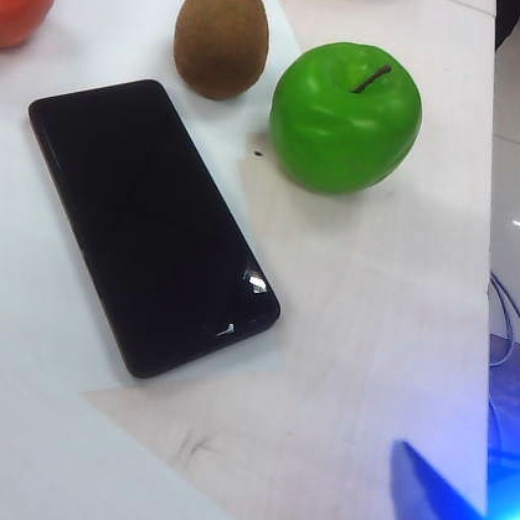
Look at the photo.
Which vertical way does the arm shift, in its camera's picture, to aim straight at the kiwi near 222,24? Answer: Up.
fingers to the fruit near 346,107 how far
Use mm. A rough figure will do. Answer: 222 mm.
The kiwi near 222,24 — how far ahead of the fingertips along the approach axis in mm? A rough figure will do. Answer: 270 mm.
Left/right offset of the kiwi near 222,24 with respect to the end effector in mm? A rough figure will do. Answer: 4 mm to the right.
